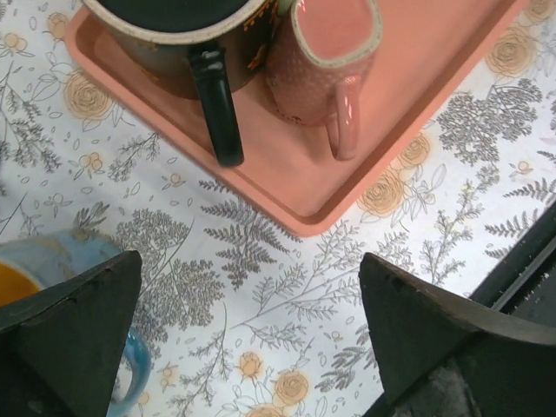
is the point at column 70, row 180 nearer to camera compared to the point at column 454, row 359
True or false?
false

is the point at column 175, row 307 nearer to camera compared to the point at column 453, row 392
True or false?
false

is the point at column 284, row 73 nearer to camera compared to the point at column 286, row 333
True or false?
true

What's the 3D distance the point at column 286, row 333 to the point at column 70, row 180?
20.9 centimeters

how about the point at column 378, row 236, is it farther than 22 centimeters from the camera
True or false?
true

